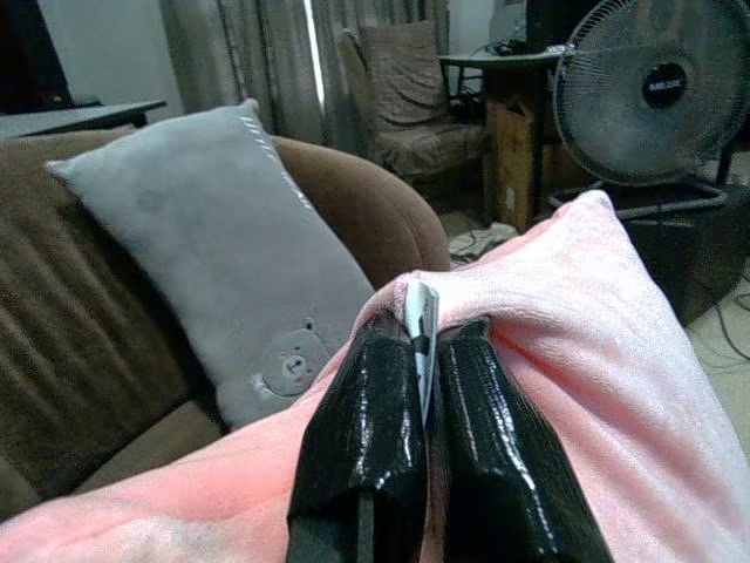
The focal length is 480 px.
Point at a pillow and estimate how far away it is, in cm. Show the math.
Pixel: (196, 194)
Opposite edges: (159, 290), (299, 191)
Span in pixels = sqrt((299 - 159)^2 + (290 - 191)^2) = 171 px
Actual span: about 21.2 cm
Depth = focal length * actual span / span in pixels = 480 * 21.2 / 171 = 59.5 cm
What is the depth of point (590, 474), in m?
0.105
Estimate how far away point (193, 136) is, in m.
0.576
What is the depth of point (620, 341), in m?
0.121
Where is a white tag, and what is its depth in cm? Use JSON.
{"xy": [420, 305], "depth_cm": 9.0}
